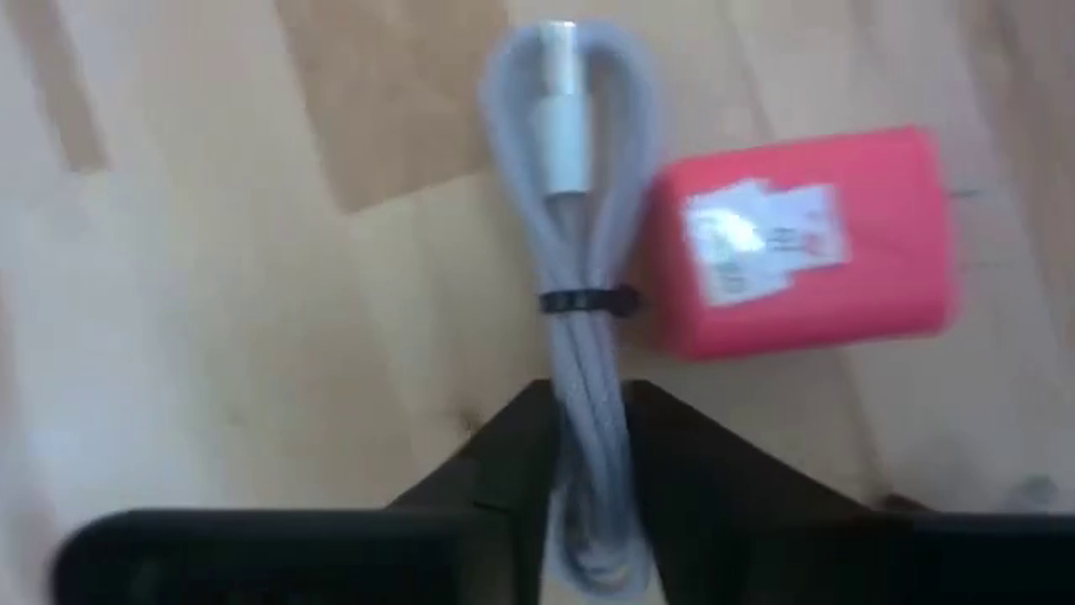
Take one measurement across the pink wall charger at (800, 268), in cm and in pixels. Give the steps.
Real size ≈ 3.1 cm
Edge pixels: (786, 143), (809, 347)
Apparent size = √((809 - 786)² + (347 - 143)²) = 205 px
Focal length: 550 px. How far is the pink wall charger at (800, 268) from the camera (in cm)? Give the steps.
Distance from the camera = focal length × real size / apparent size = 550 × 3.1 / 205 = 8.3 cm
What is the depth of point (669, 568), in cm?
8.2
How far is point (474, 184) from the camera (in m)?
0.112
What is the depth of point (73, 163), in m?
0.112
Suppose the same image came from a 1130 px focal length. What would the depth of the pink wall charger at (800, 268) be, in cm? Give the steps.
Distance from the camera = focal length × real size / apparent size = 1130 × 3.1 / 205 = 17.1 cm
